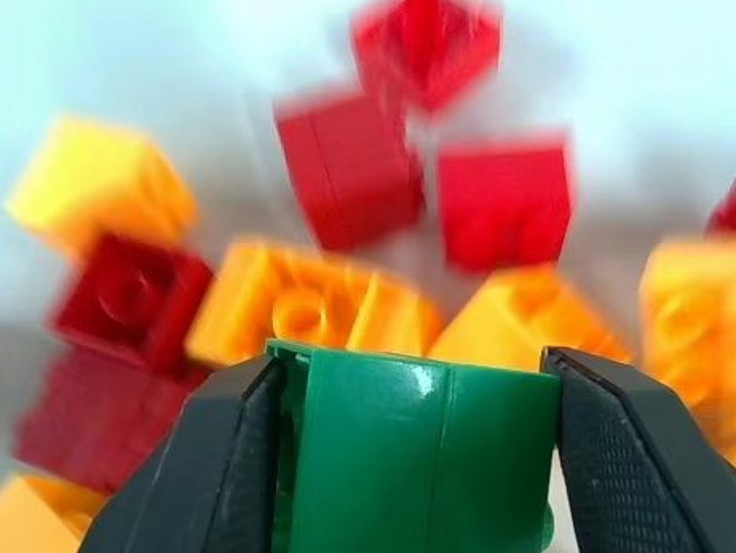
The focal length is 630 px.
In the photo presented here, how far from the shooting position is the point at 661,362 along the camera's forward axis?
0.420 ft

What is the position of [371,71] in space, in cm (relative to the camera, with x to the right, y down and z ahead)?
(0.1, -6.0, 19.1)

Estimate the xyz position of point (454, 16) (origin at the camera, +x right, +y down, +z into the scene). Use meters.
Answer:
(0.025, -0.076, 0.189)

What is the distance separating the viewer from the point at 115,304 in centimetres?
15.7

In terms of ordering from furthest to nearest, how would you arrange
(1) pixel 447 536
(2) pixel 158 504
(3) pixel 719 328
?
(3) pixel 719 328 → (1) pixel 447 536 → (2) pixel 158 504

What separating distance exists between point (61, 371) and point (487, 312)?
10.0cm

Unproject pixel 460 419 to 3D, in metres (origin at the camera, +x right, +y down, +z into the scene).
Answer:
(0.013, 0.020, 0.088)

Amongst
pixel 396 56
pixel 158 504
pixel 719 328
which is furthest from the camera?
pixel 396 56

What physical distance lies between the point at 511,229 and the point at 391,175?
1.26 inches

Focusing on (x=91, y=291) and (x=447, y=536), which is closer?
(x=447, y=536)

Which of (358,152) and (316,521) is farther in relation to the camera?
(358,152)

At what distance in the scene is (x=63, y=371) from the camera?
14.9cm

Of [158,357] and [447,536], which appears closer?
[447,536]

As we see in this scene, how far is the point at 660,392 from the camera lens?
0.244 ft

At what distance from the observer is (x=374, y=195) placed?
0.158 metres

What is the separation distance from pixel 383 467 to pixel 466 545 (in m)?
0.018

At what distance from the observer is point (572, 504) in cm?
8.9

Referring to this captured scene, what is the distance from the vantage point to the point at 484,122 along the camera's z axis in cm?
18.8

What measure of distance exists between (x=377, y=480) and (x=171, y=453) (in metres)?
0.029

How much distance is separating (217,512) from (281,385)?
30mm

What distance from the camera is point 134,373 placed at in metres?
0.145

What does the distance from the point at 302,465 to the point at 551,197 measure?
9.2 centimetres

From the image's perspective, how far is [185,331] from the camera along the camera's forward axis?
15.3 cm
